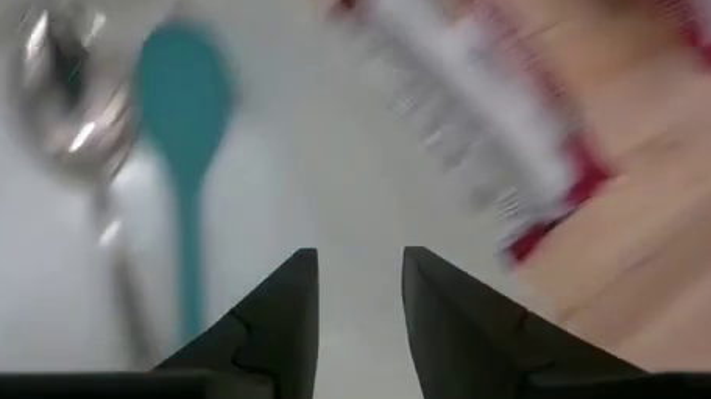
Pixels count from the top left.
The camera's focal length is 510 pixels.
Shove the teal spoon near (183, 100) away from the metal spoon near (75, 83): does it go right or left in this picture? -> right
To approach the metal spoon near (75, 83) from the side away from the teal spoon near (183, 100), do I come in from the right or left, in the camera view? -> left
